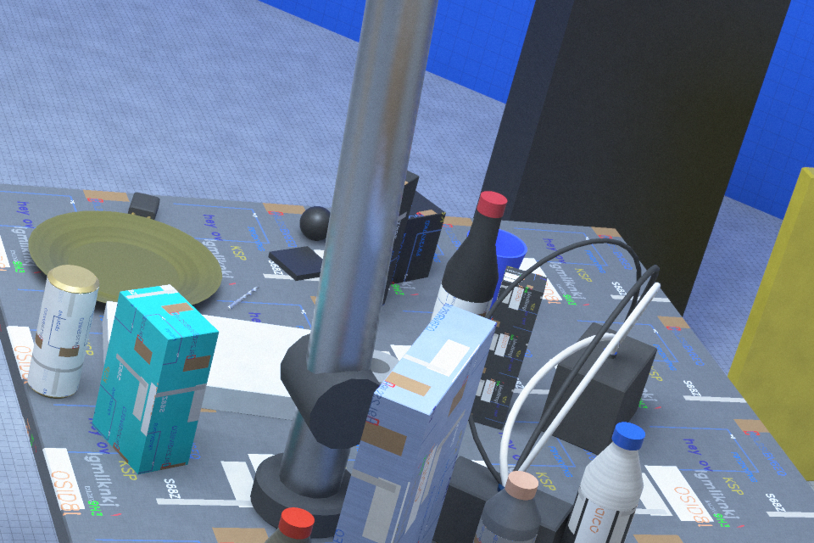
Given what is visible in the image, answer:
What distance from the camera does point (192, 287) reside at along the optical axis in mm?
2604

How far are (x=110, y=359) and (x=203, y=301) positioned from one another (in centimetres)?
33.5

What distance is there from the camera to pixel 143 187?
170.08 inches

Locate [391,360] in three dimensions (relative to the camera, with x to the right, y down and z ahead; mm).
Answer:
(-18, 99, 2550)

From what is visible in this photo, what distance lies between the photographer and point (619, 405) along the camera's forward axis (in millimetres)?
2481

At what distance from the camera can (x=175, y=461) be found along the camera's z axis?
2286 mm

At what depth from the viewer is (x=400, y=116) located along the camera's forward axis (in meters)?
2.04

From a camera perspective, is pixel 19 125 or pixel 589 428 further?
pixel 19 125

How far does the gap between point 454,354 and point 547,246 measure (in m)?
0.94

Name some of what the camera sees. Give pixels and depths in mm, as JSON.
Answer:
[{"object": "plug", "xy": [144, 205], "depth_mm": 2733}, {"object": "tile", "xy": [298, 262], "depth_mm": 2726}]

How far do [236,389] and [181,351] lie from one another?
0.636 feet

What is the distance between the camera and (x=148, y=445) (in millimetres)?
2251

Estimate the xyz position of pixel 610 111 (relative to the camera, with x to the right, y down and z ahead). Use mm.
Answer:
(336, -264, 3754)

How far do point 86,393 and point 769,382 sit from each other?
1709 mm

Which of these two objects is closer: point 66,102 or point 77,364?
point 77,364

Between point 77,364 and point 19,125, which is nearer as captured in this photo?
point 77,364

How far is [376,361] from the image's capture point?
2547mm

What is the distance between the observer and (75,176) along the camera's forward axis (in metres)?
4.29
